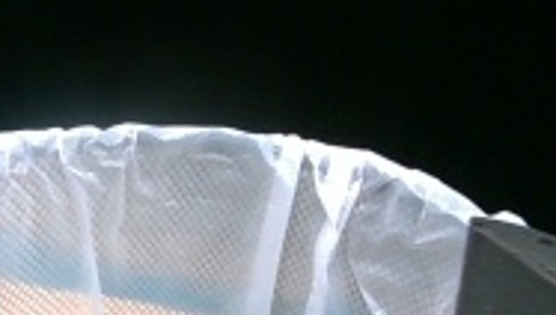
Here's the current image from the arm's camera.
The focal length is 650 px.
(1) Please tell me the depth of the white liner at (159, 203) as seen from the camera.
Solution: approx. 27 cm
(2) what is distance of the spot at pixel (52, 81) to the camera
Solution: approx. 152 cm
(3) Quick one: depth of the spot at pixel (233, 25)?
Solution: approx. 134 cm
